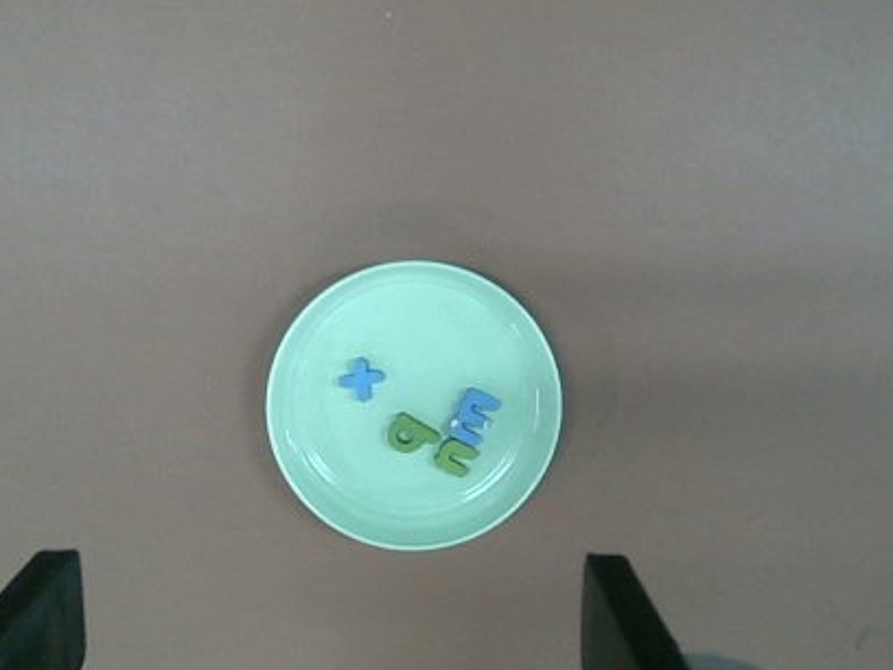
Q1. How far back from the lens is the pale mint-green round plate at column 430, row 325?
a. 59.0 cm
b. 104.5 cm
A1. a. 59.0 cm

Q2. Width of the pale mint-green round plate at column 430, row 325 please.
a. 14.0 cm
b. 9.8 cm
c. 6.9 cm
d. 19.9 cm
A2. d. 19.9 cm

